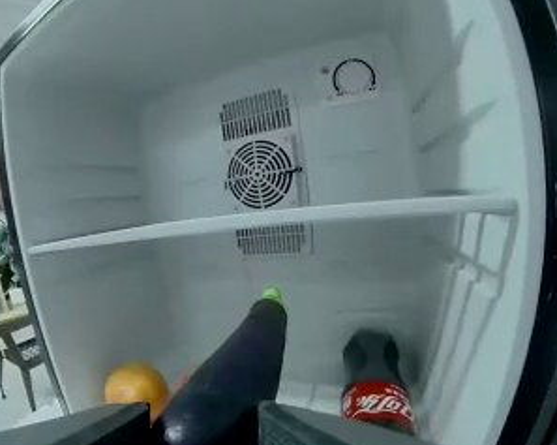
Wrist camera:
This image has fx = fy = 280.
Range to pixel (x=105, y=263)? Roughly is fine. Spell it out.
eleven inches

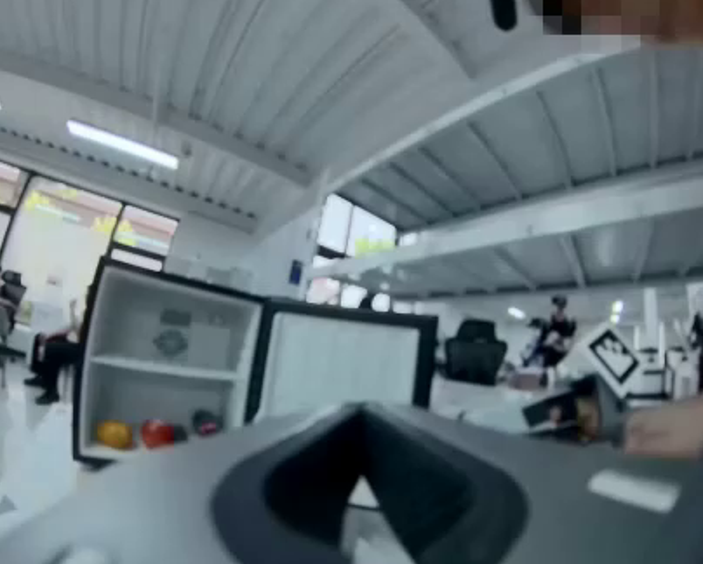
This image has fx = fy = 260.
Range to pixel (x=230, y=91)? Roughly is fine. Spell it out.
sixty-nine inches

